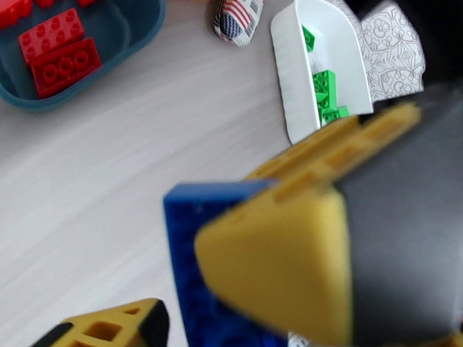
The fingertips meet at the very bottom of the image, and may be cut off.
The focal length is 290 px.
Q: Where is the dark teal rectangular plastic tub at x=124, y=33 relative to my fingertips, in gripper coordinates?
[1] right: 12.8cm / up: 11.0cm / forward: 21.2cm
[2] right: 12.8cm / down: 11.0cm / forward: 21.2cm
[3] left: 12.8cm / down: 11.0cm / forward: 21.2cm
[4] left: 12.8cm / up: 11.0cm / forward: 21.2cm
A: [4] left: 12.8cm / up: 11.0cm / forward: 21.2cm
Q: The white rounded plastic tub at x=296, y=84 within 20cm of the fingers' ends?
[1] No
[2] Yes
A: [1] No
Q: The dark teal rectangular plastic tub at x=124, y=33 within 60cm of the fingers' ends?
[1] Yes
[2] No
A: [1] Yes
